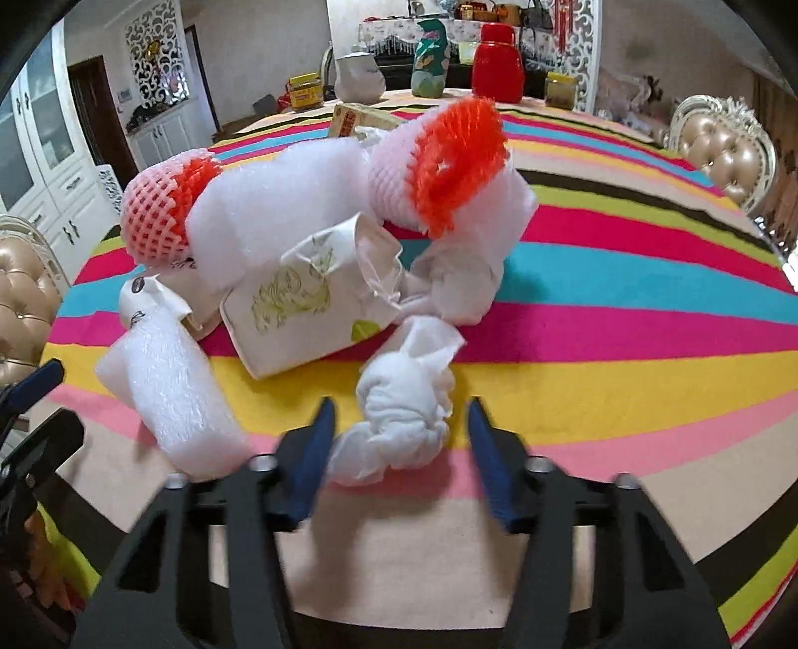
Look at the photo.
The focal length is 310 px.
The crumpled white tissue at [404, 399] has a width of 37mm.
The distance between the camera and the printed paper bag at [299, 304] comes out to 137mm.
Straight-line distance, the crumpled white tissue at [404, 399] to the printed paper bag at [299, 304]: 67mm.
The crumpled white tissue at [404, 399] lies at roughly 105mm from the camera.
